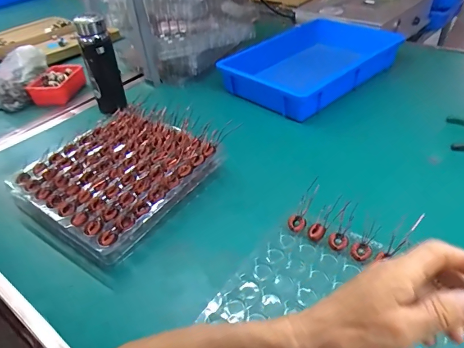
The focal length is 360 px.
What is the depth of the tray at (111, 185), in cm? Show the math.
Endpoints: (61, 241), (186, 123)
Physical span ≈ 31.3 cm
Span in pixels = √((186 - 61)² + (241 - 123)²) = 172 px
Distance = focal length · physical span / span in pixels = 360 · 31.3 / 172 = 65.5 cm
